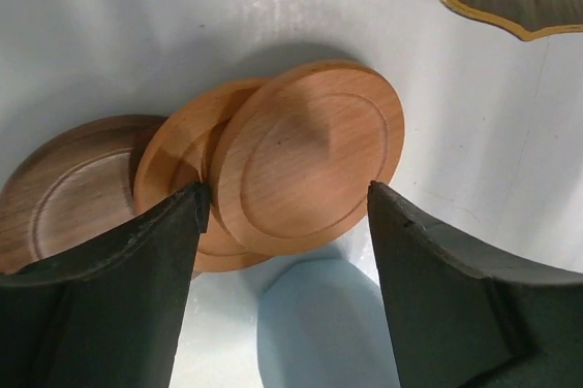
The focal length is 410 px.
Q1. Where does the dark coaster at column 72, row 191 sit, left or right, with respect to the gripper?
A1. From what I can see, left.

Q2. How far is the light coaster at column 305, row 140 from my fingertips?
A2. It's 2.2 centimetres.

